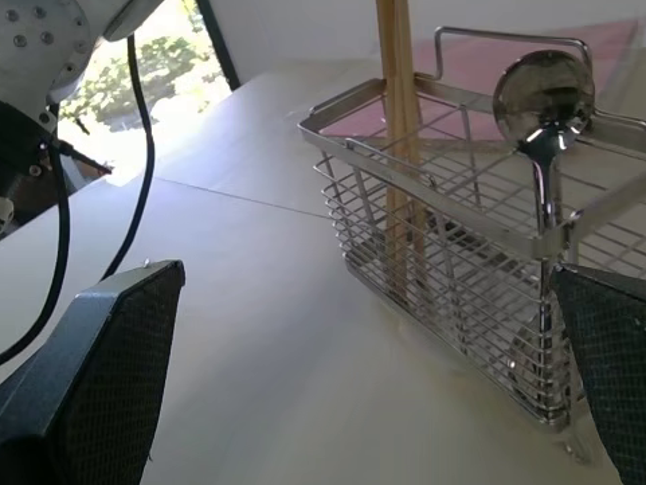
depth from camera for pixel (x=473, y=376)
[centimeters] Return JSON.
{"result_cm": 32.4}
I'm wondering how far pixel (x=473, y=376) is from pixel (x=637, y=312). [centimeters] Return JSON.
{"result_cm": 26.0}
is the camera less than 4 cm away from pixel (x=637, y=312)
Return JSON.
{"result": false}
